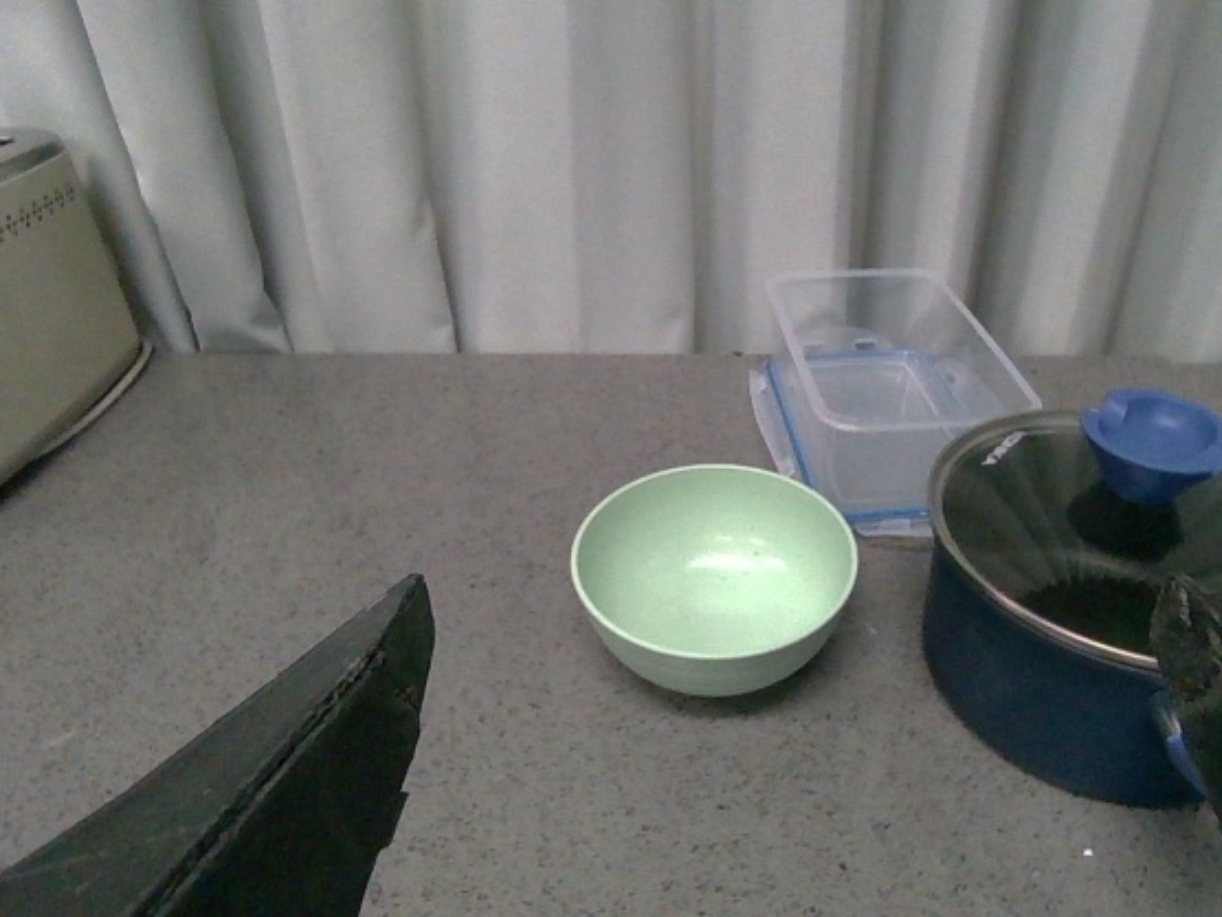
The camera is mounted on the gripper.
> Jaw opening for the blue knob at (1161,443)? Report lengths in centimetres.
About 4.6cm
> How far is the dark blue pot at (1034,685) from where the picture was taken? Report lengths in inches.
About 13.3in
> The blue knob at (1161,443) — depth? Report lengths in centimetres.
About 32.5cm
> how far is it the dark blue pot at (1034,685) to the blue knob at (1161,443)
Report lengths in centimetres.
About 10.4cm
